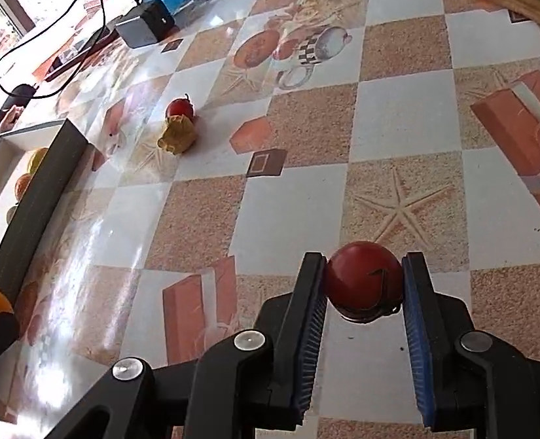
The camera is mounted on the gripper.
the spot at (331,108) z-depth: 240 mm
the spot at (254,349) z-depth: 82 mm
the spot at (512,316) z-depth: 136 mm
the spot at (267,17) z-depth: 342 mm
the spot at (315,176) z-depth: 218 mm
